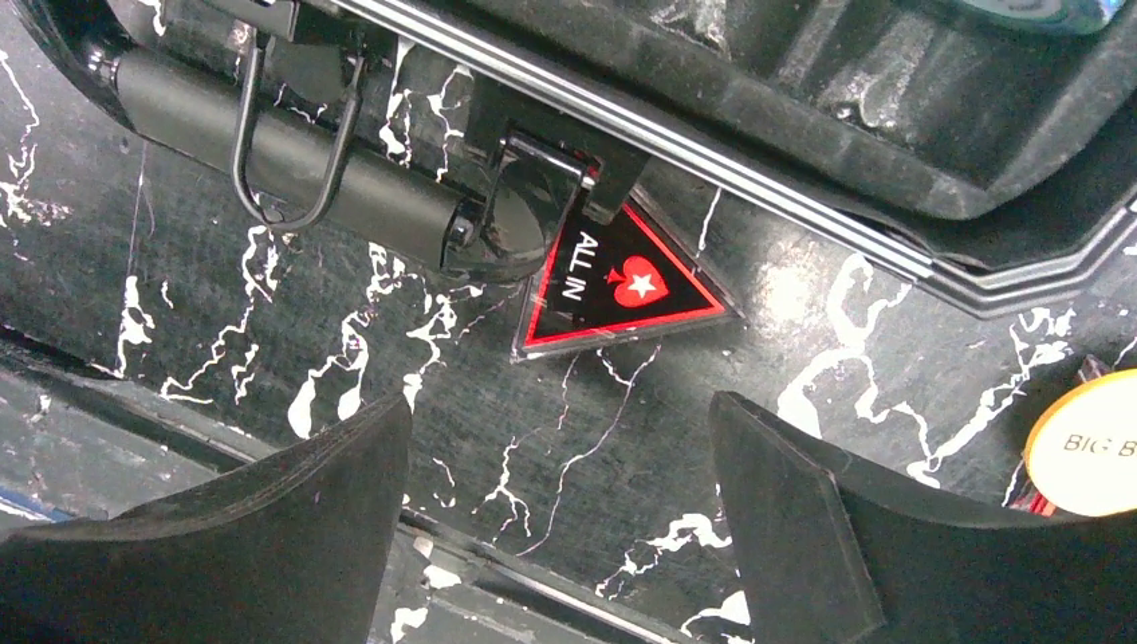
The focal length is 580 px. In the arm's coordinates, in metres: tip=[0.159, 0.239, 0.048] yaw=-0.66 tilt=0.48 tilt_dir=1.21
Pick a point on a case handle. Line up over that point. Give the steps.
Case handle: at (288, 163)
Spot straight below the gripper: (556, 347)
Error right in the image ≈ -0.064 m
Error up in the image ≈ 0.056 m
Image right, in the arm's axes = (cos(yaw), sin(yaw)) = (cos(-0.66), sin(-0.66)) = (0.790, -0.613)
Image up, in the arm's axes = (-sin(yaw), cos(yaw)) = (0.613, 0.790)
Move = error right * image right + error up * image up = -0.064 * (0.790, -0.613) + 0.056 * (0.613, 0.790) = (-0.016, 0.083) m
Target = tip + move = (0.159, 0.239) + (-0.016, 0.083) = (0.143, 0.322) m
Length of the move = sqrt((-0.016)^2 + 0.083^2) = 0.085 m
Lined up before the move (within 0.02 m)? 0.085 >= 0.02, so no
